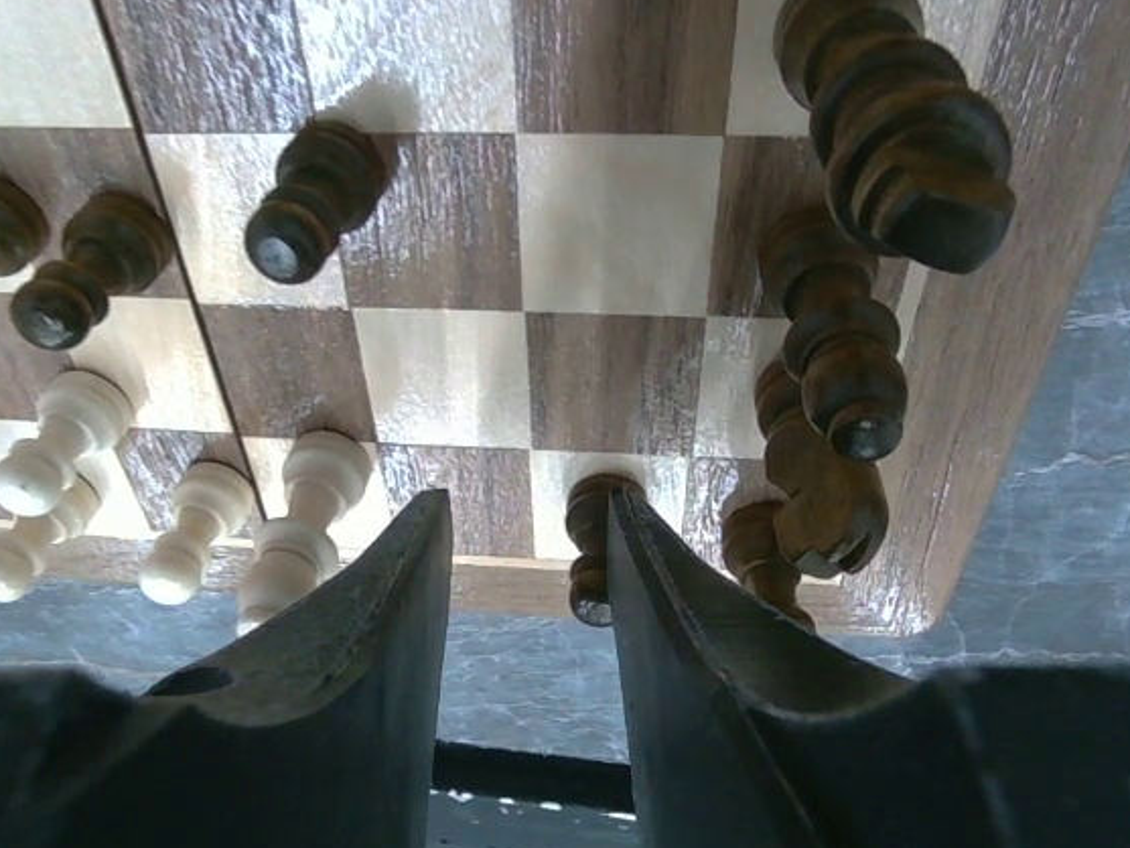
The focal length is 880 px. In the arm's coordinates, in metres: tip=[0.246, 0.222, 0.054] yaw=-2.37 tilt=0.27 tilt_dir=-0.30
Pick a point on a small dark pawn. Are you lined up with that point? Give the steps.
Small dark pawn: at (116, 242)
Going straight down, the gripper lands at: (541, 441)
Error right in the image ≈ -0.065 m
Error up in the image ≈ 0.044 m
Image right, in the arm's axes = (cos(yaw), sin(yaw)) = (cos(-2.37), sin(-2.37)) = (-0.717, -0.697)
Image up, in the arm's axes = (-sin(yaw), cos(yaw)) = (0.697, -0.717)
Move = error right × image right + error up × image up = -0.065 × (-0.717, -0.697) + 0.044 × (0.697, -0.717) = (0.077, 0.014) m
Target = tip + move = (0.246, 0.222) + (0.077, 0.014) = (0.323, 0.236) m
Length of the move = √(0.077² + 0.014²) = 0.078 m
Lined up (within 0.02 m)? 0.078 ≥ 0.02, so no
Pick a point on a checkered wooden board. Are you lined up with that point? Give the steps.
Checkered wooden board: at (528, 335)
Going straight down, the gripper lands at: (541, 441)
Error right in the image ≈ -0.002 m
Error up in the image ≈ 0.024 m
Image right, in the arm's axes = (cos(yaw), sin(yaw)) = (cos(-2.37), sin(-2.37)) = (-0.717, -0.697)
Image up, in the arm's axes = (-sin(yaw), cos(yaw)) = (0.697, -0.717)
Move = error right × image right + error up × image up = -0.002 × (-0.717, -0.697) + 0.024 × (0.697, -0.717) = (0.018, -0.016) m
Target = tip + move = (0.246, 0.222) + (0.018, -0.016) = (0.264, 0.206) m
Length of the move = √(0.018² + (-0.016)²) = 0.024 m
Lined up (within 0.02 m)? 0.024 ≥ 0.02, so no
